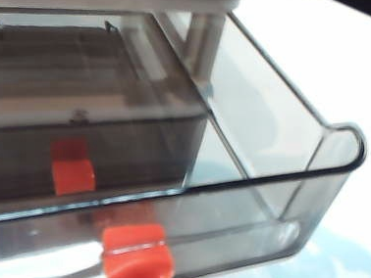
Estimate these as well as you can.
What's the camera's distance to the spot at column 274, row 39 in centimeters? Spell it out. Thirty-eight centimetres
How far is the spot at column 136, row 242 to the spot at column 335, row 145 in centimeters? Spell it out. Twenty-one centimetres
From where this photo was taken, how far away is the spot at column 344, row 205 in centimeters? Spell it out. Twenty-four centimetres
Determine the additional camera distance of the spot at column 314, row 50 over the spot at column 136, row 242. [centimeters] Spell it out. Twenty-eight centimetres
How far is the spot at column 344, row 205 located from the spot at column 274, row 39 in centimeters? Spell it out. Nineteen centimetres
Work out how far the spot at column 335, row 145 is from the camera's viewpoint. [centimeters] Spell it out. Twenty-eight centimetres
